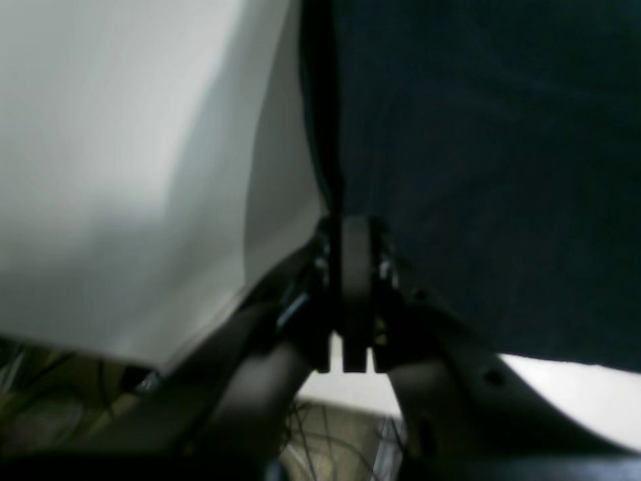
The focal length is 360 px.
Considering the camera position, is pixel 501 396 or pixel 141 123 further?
pixel 141 123

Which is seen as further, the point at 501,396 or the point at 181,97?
the point at 181,97

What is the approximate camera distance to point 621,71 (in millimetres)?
173

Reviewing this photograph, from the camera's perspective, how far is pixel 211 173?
0.551 ft

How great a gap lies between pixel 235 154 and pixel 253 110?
0.023 m

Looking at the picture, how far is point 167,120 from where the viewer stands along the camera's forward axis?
17.2cm

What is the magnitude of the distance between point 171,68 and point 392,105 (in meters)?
0.105

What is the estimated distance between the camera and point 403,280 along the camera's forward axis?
0.087m

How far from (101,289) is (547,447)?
6.45 inches

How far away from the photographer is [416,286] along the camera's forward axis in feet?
0.280

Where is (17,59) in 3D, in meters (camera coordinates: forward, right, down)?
(0.175, -0.139, -0.083)

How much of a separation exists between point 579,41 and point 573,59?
0.045 ft

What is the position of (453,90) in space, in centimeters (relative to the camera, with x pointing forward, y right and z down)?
(16.6, 6.2, -7.0)

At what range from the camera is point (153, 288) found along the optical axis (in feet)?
0.516

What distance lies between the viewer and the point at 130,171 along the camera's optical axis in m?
0.167

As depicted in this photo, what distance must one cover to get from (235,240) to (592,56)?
19.8 centimetres

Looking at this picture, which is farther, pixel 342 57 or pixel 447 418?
pixel 342 57

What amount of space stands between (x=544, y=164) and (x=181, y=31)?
0.610 ft

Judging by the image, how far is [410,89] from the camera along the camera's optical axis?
163mm

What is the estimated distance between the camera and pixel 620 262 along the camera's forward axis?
0.160 meters

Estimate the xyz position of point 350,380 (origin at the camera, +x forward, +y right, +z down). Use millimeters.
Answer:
(158, 14, 61)
